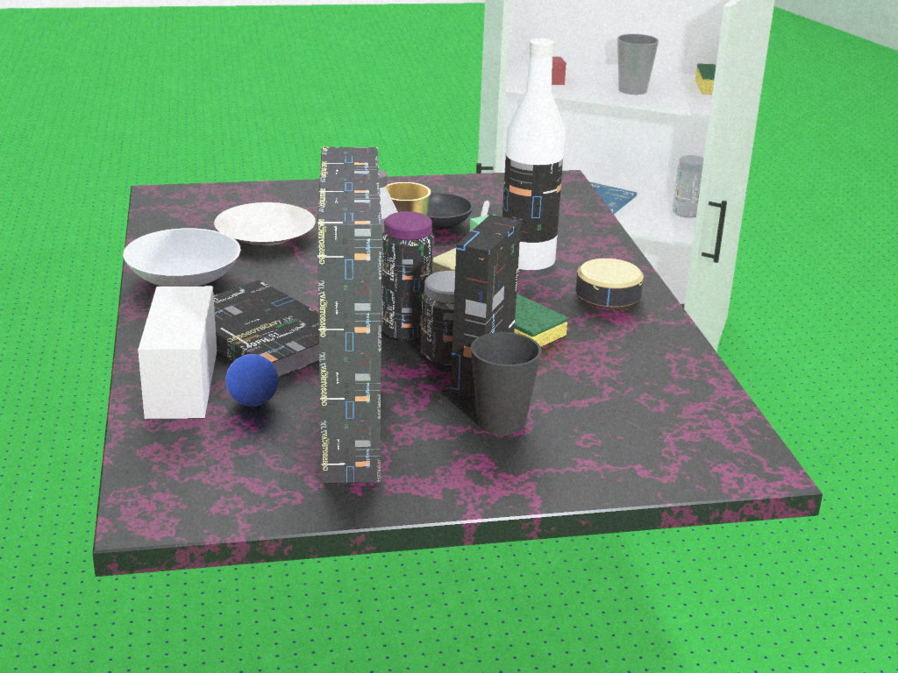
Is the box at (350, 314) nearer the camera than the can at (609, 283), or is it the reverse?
box
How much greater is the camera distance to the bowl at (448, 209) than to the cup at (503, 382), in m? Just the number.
0.57
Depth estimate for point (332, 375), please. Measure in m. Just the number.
1.22
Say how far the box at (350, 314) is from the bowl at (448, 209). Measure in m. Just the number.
0.73
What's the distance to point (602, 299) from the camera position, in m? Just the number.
1.63
